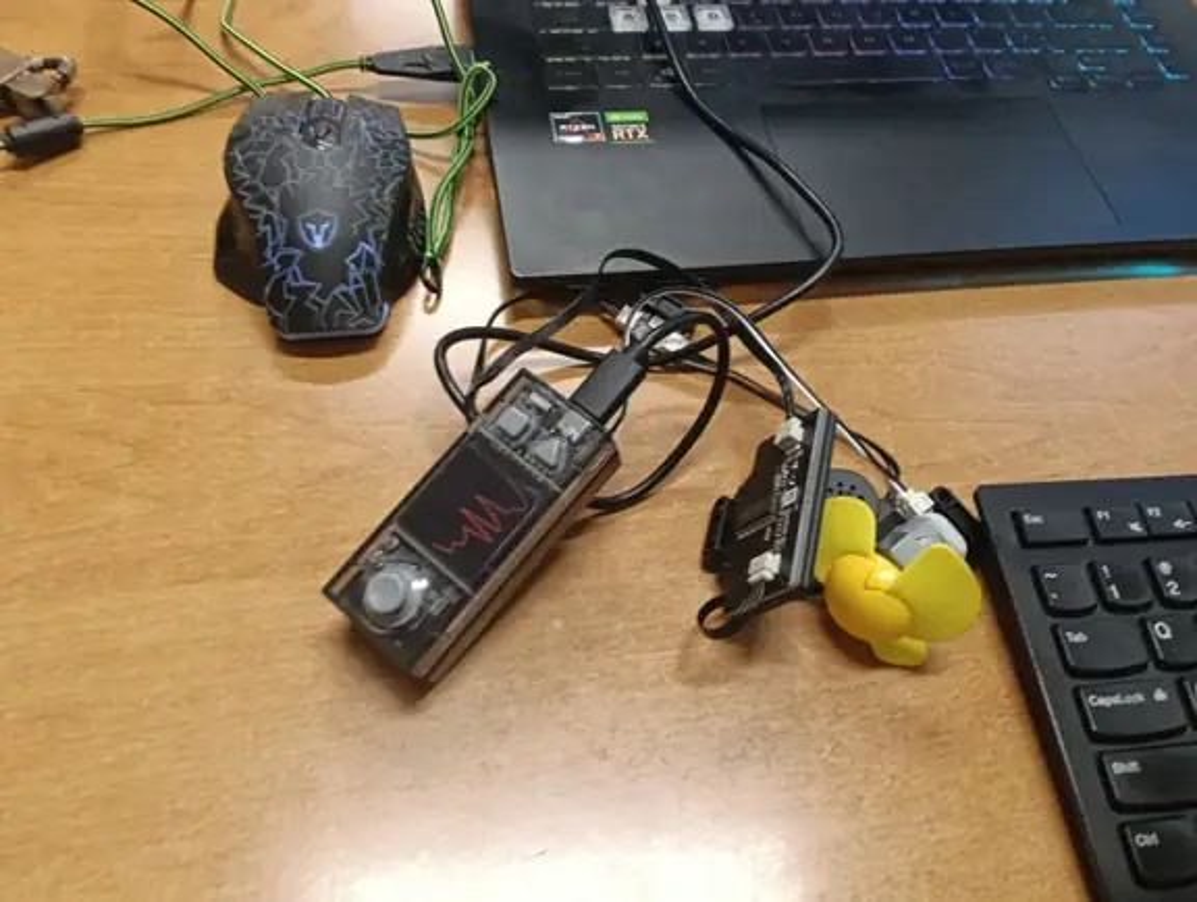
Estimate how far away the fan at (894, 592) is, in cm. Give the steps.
Edges: (820, 532), (979, 615)
True size ~ 5.2 cm
Apparent size = sqrt((979 - 820)**2 + (615 - 532)**2) = 179 px
Focal length ~ 930 px
Distance from the camera = focal length * true size / apparent size = 930 * 5.2 / 179 = 27.0 cm
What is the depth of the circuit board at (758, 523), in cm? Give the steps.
Edges: (828, 410), (708, 636)
True size ~ 7.9 cm
Apparent size = sqrt((828 - 708)**2 + (636 - 410)**2) = 256 px
Distance from the camera = focal length * true size / apparent size = 930 * 7.9 / 256 = 28.7 cm
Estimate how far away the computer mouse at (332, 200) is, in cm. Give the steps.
Edges: (306, 93), (306, 342)
True size ~ 9.3 cm
Apparent size = 342 - 93 = 249 px
Distance from the camera = focal length * true size / apparent size = 930 * 9.3 / 249 = 34.7 cm
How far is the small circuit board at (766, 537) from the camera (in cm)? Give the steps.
Edges: (826, 409), (708, 636)
True size ~ 7.9 cm
Apparent size = sqrt((826 - 708)**2 + (636 - 409)**2) = 256 px
Distance from the camera = focal length * true size / apparent size = 930 * 7.9 / 256 = 28.7 cm
